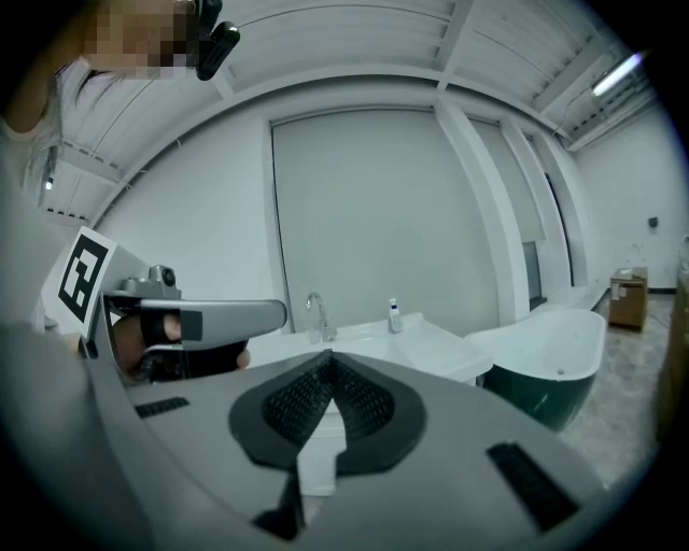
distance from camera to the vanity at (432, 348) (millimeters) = 487
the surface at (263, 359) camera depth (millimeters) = 659
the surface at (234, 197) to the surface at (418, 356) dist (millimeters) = 1228
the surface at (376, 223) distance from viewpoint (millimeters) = 978
